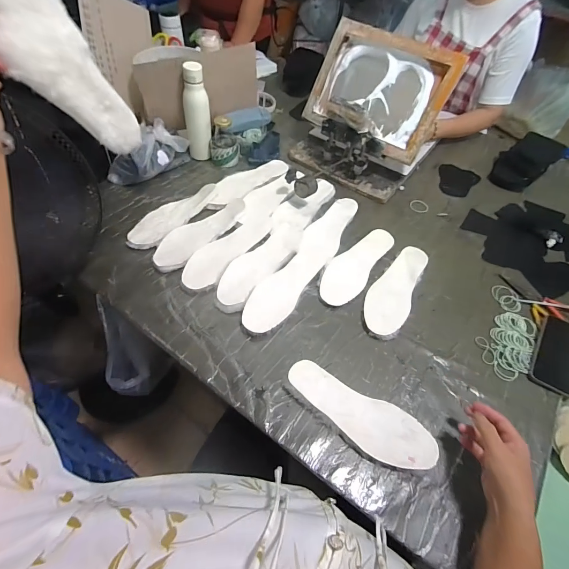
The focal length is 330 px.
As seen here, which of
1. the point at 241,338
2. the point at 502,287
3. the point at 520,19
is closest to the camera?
the point at 241,338

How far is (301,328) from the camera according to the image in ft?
2.137

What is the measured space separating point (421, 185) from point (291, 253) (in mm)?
485

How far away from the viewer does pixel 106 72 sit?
3.078 feet

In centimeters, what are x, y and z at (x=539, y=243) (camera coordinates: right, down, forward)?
(62.8, -10.0, 79.6)

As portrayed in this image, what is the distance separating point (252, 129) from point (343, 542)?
0.993 m

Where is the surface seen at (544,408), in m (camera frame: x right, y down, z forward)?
(0.454, 0.217, 0.561)

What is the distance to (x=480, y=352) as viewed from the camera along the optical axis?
633mm

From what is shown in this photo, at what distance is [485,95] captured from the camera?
3.461 ft

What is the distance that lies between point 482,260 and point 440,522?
560 mm

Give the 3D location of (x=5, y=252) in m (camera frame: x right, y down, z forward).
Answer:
(-0.271, -0.031, 0.318)

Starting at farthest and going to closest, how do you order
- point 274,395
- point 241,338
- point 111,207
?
point 111,207
point 241,338
point 274,395

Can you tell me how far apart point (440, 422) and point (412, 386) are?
0.071 meters

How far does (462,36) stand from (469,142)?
0.311 metres

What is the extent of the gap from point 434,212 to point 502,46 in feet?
1.822

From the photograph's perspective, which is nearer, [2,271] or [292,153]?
[2,271]

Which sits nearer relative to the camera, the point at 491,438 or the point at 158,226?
the point at 491,438

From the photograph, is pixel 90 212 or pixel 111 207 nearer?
pixel 90 212

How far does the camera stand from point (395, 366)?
2.025 feet

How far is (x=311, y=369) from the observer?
58.3 centimetres

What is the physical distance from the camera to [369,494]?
19.33 inches

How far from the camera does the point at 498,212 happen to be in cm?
88.3

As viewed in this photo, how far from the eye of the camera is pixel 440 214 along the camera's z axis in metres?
0.888
